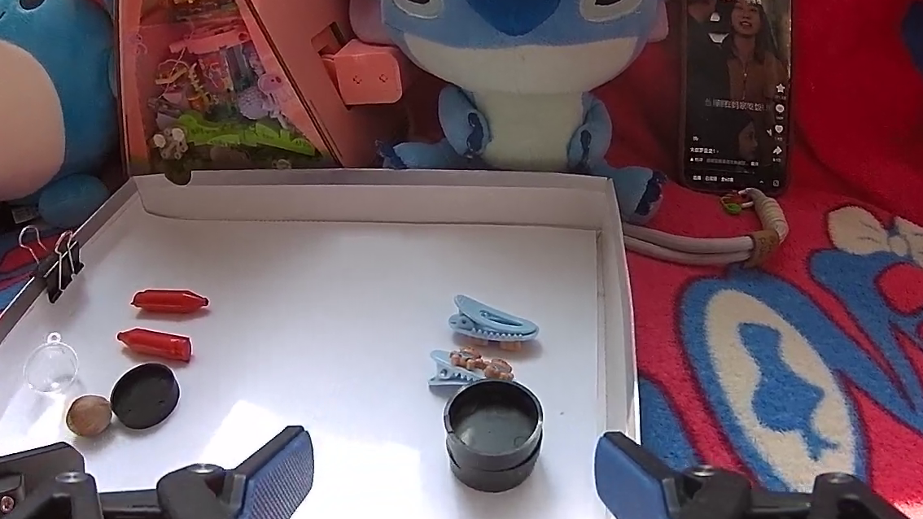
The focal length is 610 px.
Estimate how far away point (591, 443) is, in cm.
22.6
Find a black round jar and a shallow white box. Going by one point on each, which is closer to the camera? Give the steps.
Black round jar: pixel (495, 433), depth ~ 21.5 cm
Shallow white box: pixel (386, 201), depth ~ 33.4 cm
Depths: 21.5 < 33.4
Closer to the camera: black round jar
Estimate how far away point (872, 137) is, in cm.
33.7
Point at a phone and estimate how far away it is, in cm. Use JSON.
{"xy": [737, 67], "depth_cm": 33.7}
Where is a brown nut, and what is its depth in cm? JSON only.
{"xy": [88, 415], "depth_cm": 22.5}
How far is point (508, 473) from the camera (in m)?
0.204
